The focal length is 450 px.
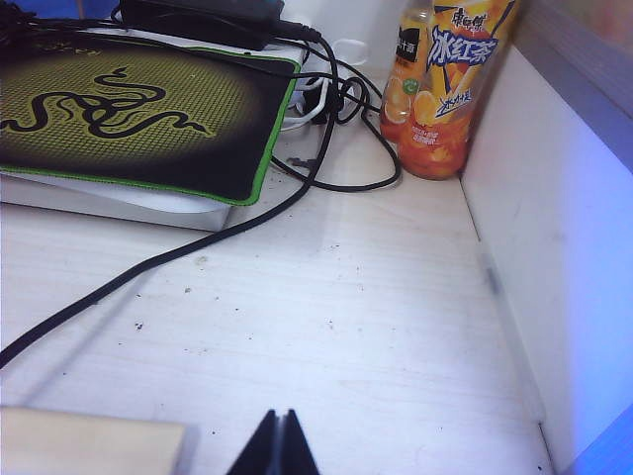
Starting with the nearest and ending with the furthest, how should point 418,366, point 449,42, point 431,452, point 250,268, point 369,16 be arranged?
1. point 431,452
2. point 418,366
3. point 250,268
4. point 449,42
5. point 369,16

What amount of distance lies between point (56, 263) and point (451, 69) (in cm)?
32.6

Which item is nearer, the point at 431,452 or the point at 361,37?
the point at 431,452

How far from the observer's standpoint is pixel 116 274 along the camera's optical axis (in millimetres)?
283

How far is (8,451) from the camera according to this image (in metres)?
0.19

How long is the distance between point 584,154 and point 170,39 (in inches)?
15.59

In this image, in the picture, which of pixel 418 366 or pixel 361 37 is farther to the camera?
pixel 361 37

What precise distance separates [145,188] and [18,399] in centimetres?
12.5

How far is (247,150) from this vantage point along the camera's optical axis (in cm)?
30.7

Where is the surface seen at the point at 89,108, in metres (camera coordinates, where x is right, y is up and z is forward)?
(-0.168, 0.092, 0.326)

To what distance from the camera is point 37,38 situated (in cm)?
42.2

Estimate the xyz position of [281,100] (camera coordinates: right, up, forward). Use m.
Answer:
(-0.034, 0.113, 0.377)

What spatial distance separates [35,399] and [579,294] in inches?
10.71

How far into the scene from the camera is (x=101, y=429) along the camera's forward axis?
200 mm

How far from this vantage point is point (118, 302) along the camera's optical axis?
0.872 ft

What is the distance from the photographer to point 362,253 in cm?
33.0

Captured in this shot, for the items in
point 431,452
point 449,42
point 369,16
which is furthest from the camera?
point 369,16

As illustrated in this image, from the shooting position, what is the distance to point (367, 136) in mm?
485

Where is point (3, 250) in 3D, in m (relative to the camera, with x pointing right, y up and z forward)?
(-0.199, -0.009, 0.281)

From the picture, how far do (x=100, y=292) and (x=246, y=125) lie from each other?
153 mm

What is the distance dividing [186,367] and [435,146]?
289 mm

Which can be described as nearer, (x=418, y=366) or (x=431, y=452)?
(x=431, y=452)

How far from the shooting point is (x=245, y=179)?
281mm
